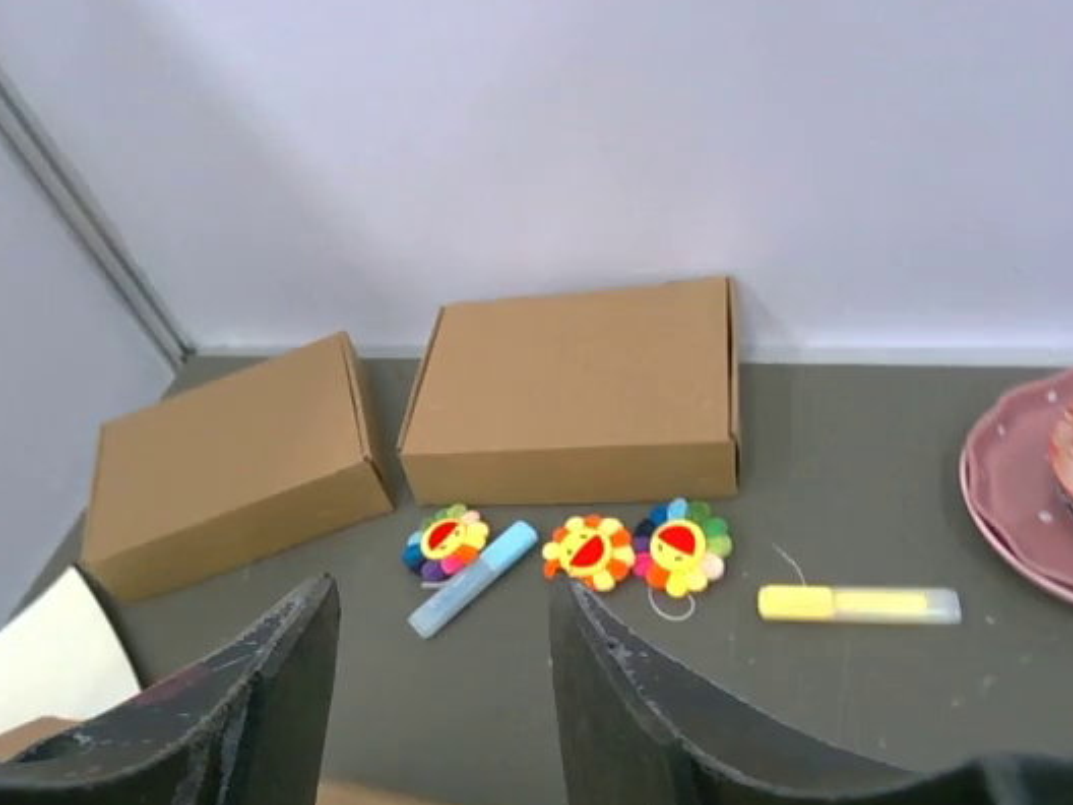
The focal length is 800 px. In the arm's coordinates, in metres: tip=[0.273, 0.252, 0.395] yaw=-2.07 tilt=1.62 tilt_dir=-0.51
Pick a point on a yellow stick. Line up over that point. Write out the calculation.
Yellow stick: at (860, 602)
Going straight down, the gripper lands: below the image
Offset right in the image ≈ 0.170 m
Offset up in the image ≈ 0.203 m
Image right, in the arm's axes = (cos(yaw), sin(yaw)) = (cos(-2.07), sin(-2.07)) = (-0.479, -0.878)
Image up, in the arm's axes = (-sin(yaw), cos(yaw)) = (0.878, -0.479)
Move = offset right × image right + offset up × image up = 0.170 × (-0.479, -0.878) + 0.203 × (0.878, -0.479) = (0.097, -0.246) m
Target = tip + move = (0.273, 0.252) + (0.097, -0.246) = (0.370, 0.006) m
Distance to move = √(0.097² + (-0.246)²) = 0.264 m
Lined up before the move (within 0.02 m)? 0.264 ≥ 0.02, so no
